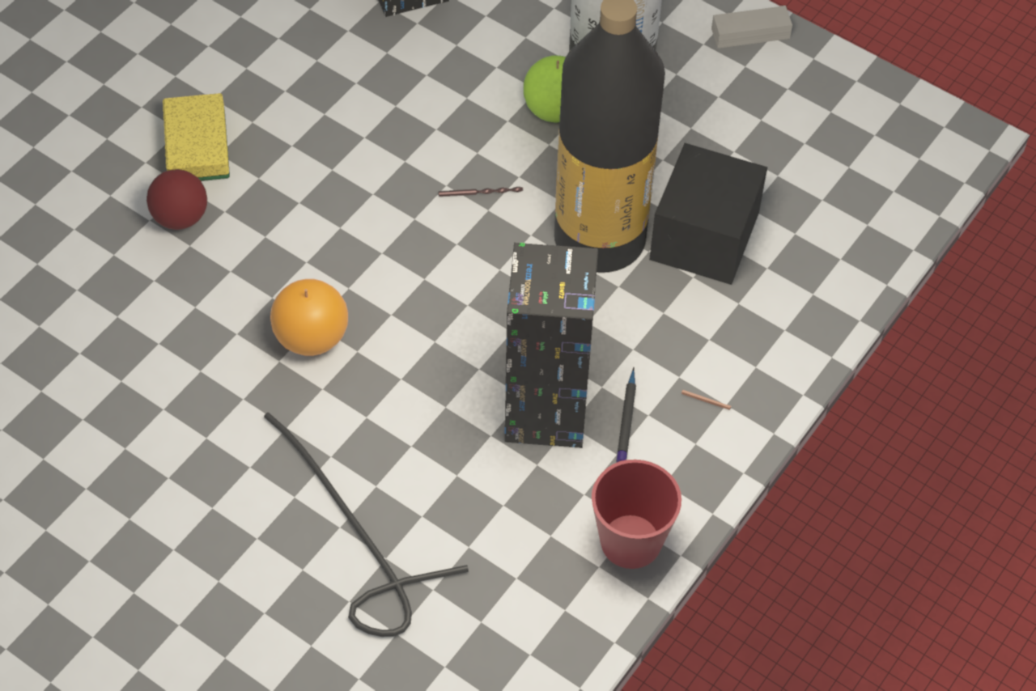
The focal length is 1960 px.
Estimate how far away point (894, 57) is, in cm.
305.9
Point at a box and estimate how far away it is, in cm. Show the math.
Location: (549, 343)
Opposite edges: (506, 342), (590, 348)
Span in the image = √((590 - 506)² + (348 - 342)²) = 84 px
Physical span ≈ 6.9 cm
Distance = focal length · physical span / span in the image = 1960 · 6.9 / 84 = 161.0 cm
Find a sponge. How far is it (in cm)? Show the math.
Location: (197, 136)
Opposite edges: (165, 140), (226, 135)
Span in the image = √((226 - 165)² + (140 - 135)²) = 61 px
Physical span ≈ 5.8 cm
Distance = focal length · physical span / span in the image = 1960 · 5.8 / 61 = 186.4 cm
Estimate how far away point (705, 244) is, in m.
1.798
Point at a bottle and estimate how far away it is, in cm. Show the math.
Location: (609, 138)
Opposite edges: (558, 133), (657, 138)
Span in the image = √((657 - 558)² + (138 - 133)²) = 99 px
Physical span ≈ 8.6 cm
Distance = focal length · physical span / span in the image = 1960 · 8.6 / 99 = 170.3 cm
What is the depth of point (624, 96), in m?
1.641
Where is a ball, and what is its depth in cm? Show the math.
Location: (176, 199)
Opposite edges: (146, 199), (207, 199)
Span in the image = 207 - 146 = 61 px
Physical span ≈ 5.6 cm
Distance = focal length · physical span / span in the image = 1960 · 5.6 / 61 = 179.9 cm
